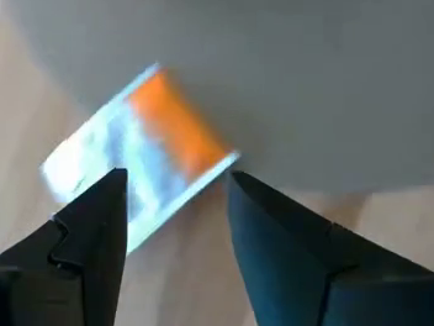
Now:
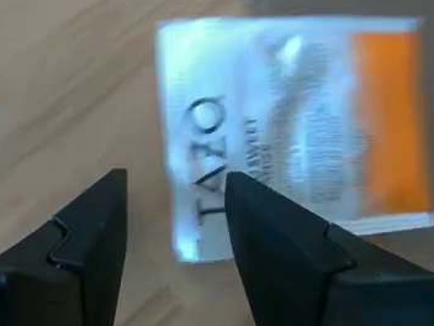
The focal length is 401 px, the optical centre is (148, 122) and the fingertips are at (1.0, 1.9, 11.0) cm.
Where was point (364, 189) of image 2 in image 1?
[180, 170]
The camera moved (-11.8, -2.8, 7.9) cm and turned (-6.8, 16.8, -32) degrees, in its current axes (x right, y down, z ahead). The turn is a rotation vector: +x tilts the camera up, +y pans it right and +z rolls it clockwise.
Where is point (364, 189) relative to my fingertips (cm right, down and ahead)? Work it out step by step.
In image 1: (180, 170)
Lens distortion: small
Without the rotation = (180, 170) rotated by (6.8, -16.8, 32) degrees = (49, 102)
Disparity in x = 49 − 364 = -315 px
Pixels from centre = 49 − 148 = -99 px
Depth = (focal length × move right − pixels from centre × move ahead) ÷ disparity = (401 × (-11.8) − (-99) × 7.9) ÷ (-315) = (-4731.8 − (-782.1)) ÷ (-315) = -3949.7 ÷ (-315) = 12.5 cm
Right of the camera = (x − centre x) × depth ÷ focal length = (364 − 148) × 12.5 ÷ 401 = 6.7 cm
Down from the camera = (y − centre y) × depth ÷ focal length = (189 − 122) × 12.5 ÷ 401 = 2.1 cm
Offset = (right, down, depth) − fingertips = (6.7, 2.1, 12.5) − (1.0, 1.9, 11.0) = (5.7, 0.2, 1.5) cm
If I closed now, would that point be between the fingertips? no
